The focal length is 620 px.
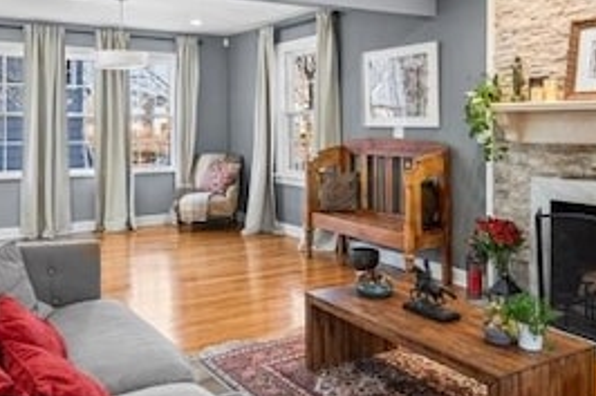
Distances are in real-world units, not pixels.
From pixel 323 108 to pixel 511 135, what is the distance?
2.28 meters

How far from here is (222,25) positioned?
730cm

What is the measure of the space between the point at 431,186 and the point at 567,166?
1151 mm

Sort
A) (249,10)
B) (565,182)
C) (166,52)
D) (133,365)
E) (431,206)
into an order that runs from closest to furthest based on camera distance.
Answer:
(133,365) → (565,182) → (431,206) → (249,10) → (166,52)

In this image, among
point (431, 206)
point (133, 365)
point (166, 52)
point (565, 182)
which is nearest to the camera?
point (133, 365)

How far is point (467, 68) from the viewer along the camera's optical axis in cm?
482

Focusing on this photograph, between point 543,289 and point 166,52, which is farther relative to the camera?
point 166,52

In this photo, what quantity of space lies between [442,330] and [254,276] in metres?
2.75

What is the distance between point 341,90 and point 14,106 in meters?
3.74

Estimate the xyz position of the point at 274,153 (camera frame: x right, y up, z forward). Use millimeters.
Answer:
(-288, 553, 7267)

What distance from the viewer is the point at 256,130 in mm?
7275

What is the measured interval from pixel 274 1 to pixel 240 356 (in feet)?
7.82

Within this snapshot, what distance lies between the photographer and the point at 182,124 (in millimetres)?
7894

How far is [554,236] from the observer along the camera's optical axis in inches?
164

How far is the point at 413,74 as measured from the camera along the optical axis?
17.4 ft

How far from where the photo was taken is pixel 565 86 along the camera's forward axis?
159 inches

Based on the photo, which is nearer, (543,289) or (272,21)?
(543,289)

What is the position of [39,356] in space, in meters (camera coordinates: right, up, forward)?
(-0.68, -0.41, 1.64)

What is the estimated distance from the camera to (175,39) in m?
7.75

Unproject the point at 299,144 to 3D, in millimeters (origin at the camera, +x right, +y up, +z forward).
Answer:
(2, 644, 7108)

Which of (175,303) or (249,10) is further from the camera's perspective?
(249,10)

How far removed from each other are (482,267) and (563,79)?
144 cm

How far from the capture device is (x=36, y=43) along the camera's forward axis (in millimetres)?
6736
